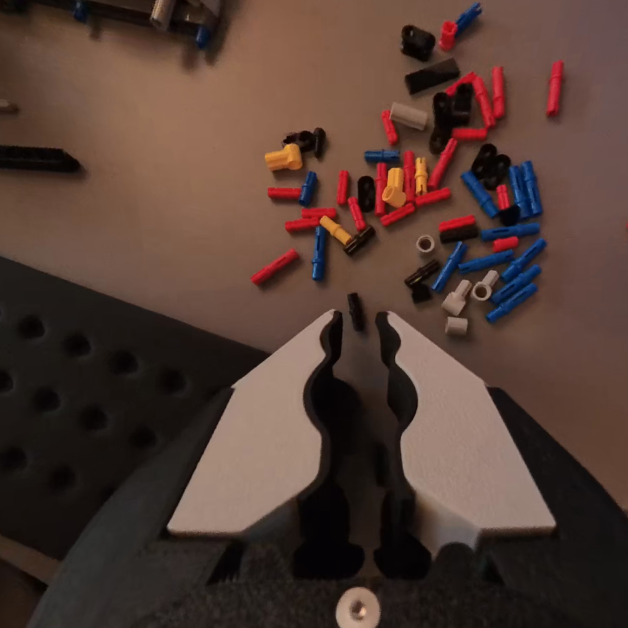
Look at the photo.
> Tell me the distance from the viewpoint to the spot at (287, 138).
18.6 cm
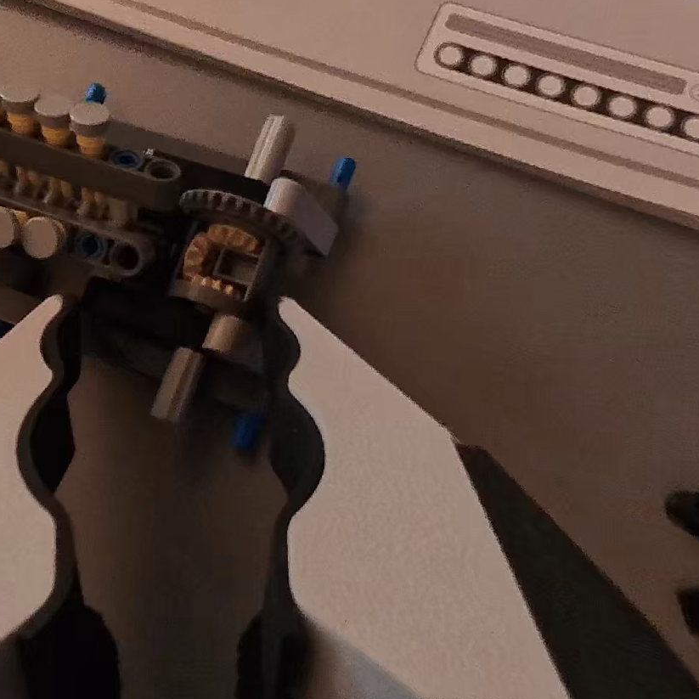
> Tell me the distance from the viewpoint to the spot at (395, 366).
16.3 cm
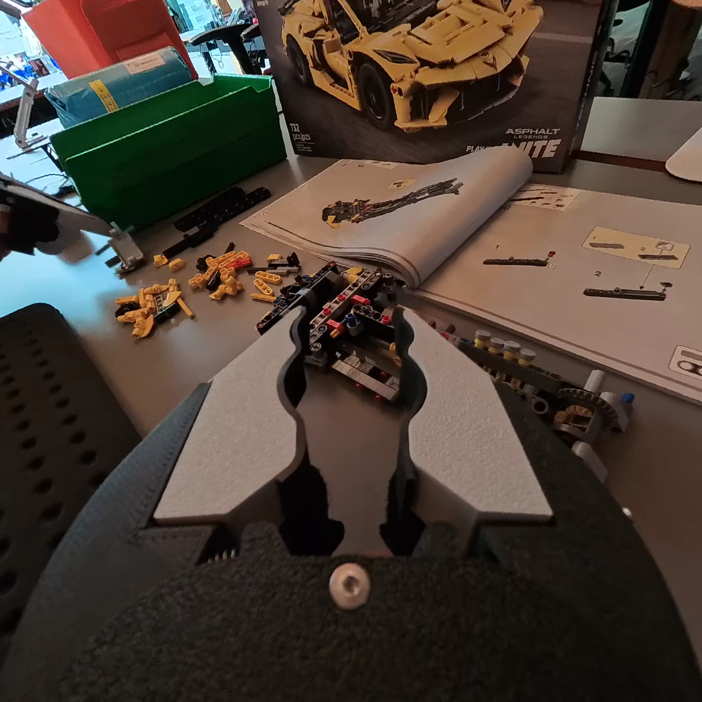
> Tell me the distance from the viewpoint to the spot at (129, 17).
101.6 cm
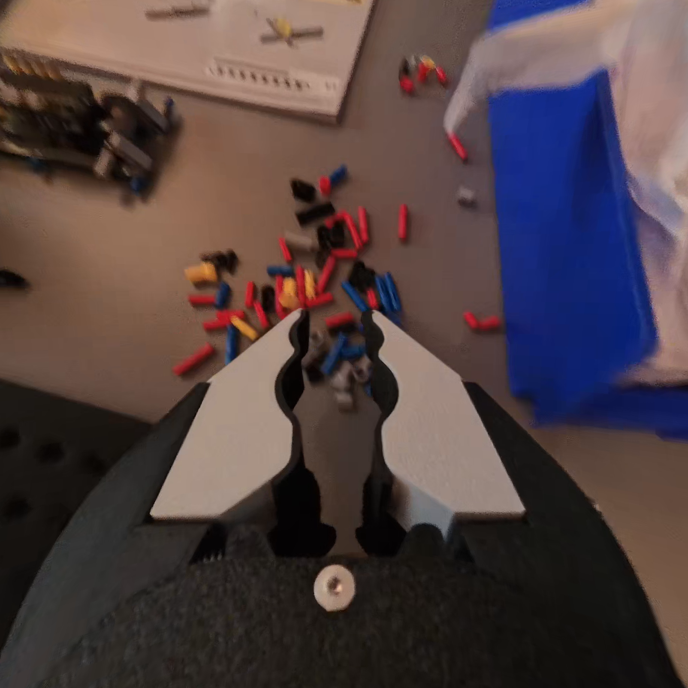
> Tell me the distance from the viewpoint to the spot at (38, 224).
21.1 cm
